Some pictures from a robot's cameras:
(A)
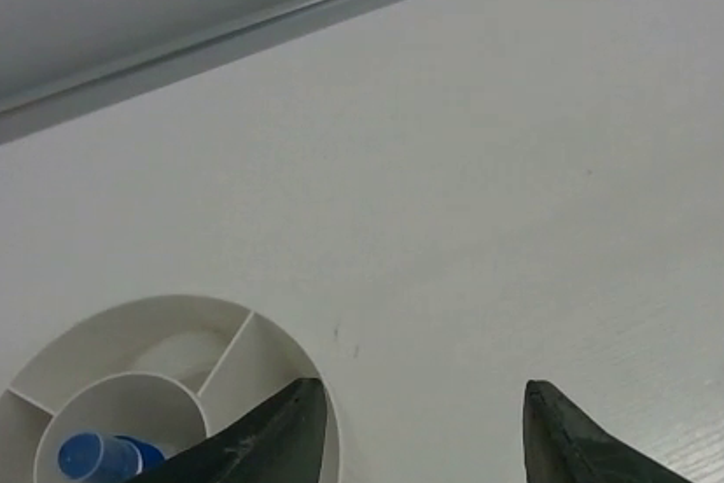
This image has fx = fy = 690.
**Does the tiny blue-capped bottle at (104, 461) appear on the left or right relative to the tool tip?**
left

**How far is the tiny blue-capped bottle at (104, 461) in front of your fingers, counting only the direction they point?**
approximately 10 mm

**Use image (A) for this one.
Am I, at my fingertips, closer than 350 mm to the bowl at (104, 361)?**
yes

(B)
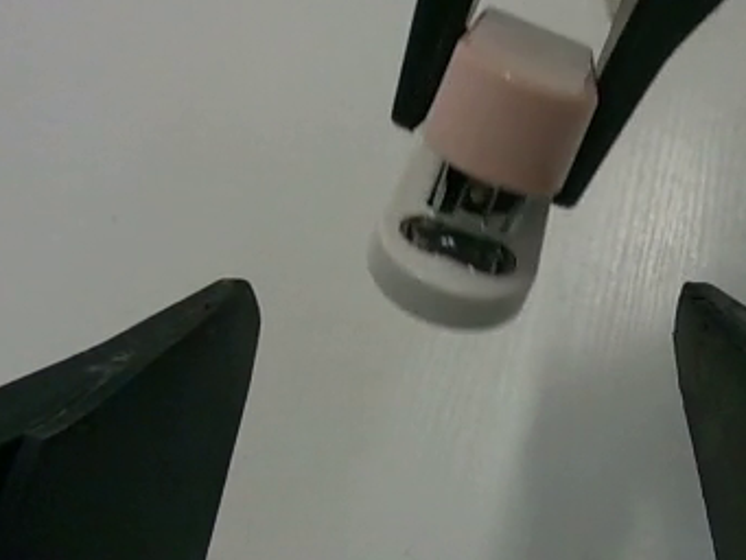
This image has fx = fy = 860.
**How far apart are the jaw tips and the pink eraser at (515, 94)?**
approximately 49 mm

